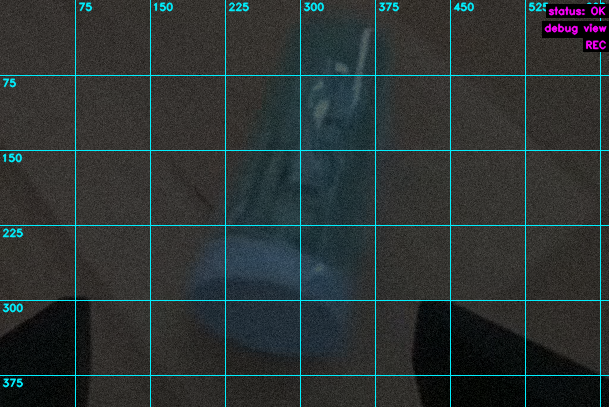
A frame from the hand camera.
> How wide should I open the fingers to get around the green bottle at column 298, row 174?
Something like 24 mm.
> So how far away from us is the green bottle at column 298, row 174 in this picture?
About 132 mm from the camera.
